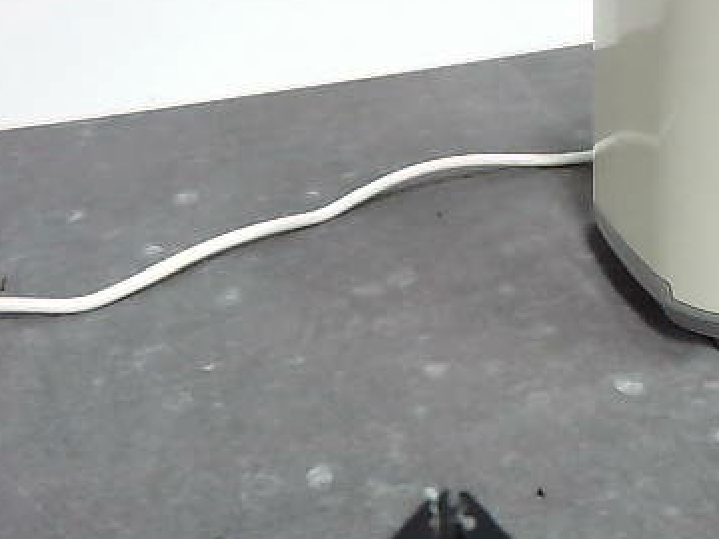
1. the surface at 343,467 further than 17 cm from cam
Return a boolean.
true
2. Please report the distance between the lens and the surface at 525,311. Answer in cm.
40.5 cm
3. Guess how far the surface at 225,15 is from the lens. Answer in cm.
73.4 cm
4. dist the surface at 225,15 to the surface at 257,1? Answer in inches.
1.1 in
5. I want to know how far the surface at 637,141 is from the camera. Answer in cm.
36.1 cm
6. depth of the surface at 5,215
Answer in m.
0.587 m
